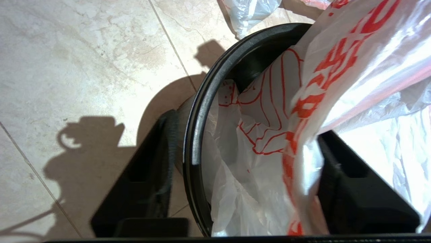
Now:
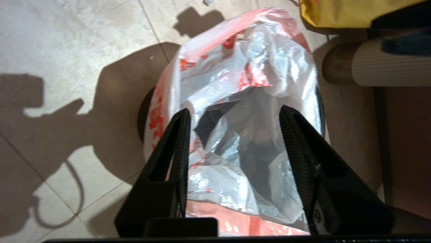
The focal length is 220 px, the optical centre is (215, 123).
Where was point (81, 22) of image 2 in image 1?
[117, 68]
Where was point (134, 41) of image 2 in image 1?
[165, 81]
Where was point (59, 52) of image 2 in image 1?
[95, 97]
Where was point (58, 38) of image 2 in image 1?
[95, 84]
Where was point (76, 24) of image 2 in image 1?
[112, 70]
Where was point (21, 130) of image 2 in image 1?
[57, 174]
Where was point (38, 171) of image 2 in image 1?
[69, 215]
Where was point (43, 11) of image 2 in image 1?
[85, 62]
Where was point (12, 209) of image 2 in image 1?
out of view
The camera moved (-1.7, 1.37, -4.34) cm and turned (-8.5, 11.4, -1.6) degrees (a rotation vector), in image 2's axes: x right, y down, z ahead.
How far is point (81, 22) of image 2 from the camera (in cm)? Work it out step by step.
In image 1: (117, 68)
Lens distortion: small
Corrected for the turn = (117, 68) rotated by (8.5, -11.4, 1.6) degrees = (53, 18)
Disparity in x = 53 - 81 = -28 px
Pixels from centre = 53 - 215 = -162 px
Depth = (focal length * move right - pixels from centre * move ahead) / disparity = (220 * (-1.7) - (-162) * (-4.34)) / (-28) = (-374 - 703.08) / (-28) = -1077.08 / (-28) = 38.5 cm
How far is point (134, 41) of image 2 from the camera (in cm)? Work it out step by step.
In image 1: (165, 81)
Lens distortion: small
Corrected for the turn = (165, 81) rotated by (8.5, -11.4, 1.6) degrees = (115, 39)
Disparity in x = 115 - 134 = -19 px
Pixels from centre = 115 - 215 = -100 px
Depth = (focal length * move right - pixels from centre * move ahead) / disparity = (220 * (-1.7) - (-100) * (-4.34)) / (-19) = (-374 - 434) / (-19) = -808 / (-19) = 42.5 cm
